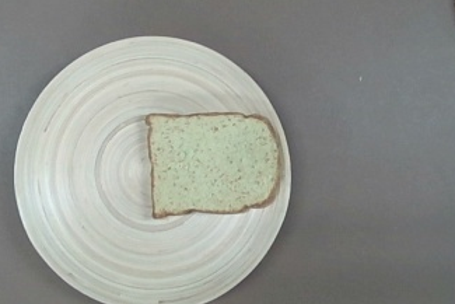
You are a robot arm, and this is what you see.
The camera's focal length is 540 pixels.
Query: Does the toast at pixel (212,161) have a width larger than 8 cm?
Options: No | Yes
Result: Yes
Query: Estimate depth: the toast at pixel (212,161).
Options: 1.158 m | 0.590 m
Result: 0.590 m
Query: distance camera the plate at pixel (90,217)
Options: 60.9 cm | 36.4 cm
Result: 60.9 cm
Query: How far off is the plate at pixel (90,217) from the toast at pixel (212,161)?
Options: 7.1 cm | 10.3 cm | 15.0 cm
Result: 15.0 cm
